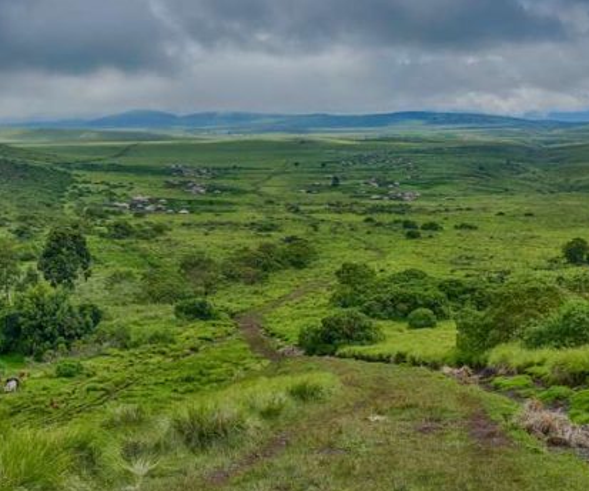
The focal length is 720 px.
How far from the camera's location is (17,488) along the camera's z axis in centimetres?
995

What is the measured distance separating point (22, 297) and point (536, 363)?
55343 mm

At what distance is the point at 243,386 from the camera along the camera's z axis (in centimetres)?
3274

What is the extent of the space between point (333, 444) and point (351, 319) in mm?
43160

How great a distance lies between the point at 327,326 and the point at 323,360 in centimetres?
1097

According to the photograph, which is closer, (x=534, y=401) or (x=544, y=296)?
(x=534, y=401)

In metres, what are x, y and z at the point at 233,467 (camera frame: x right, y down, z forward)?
(-1.47, 5.33, 16.99)

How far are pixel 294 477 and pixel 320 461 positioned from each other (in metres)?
1.66

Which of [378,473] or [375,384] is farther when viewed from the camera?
[375,384]

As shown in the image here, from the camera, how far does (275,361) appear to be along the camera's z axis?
5779 cm

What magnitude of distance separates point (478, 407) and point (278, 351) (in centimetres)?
3993

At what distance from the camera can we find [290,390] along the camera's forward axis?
27526mm

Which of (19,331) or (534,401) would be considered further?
(19,331)

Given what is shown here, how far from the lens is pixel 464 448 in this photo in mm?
18494

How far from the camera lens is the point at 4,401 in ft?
163

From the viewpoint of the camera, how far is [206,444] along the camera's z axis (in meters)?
18.7

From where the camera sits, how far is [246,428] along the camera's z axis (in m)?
19.9

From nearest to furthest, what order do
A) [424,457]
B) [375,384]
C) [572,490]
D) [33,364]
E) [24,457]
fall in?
[24,457] → [572,490] → [424,457] → [375,384] → [33,364]

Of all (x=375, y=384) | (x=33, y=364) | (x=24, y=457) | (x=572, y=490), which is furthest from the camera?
(x=33, y=364)

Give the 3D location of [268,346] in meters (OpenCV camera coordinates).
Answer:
(-2.41, 9.41, 66.57)

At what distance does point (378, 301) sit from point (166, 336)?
2277 cm

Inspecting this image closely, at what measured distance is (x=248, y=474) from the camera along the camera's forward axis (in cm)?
1600

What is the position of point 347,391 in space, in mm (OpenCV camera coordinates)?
(2245, 6269, 30644)
